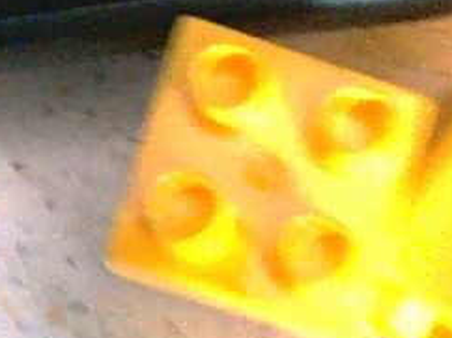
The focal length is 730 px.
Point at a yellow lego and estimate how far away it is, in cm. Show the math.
Location: (279, 154)
Opposite edges: (233, 310), (313, 59)
Size in the image = √((313 - 233)² + (310 - 59)²) = 263 px
True size ≈ 3.2 cm
Distance from the camera = focal length × true size / size in the image = 730 × 3.2 / 263 = 8.9 cm
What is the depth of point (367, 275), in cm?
8.6
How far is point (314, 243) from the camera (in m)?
0.085
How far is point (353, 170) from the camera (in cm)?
8.6
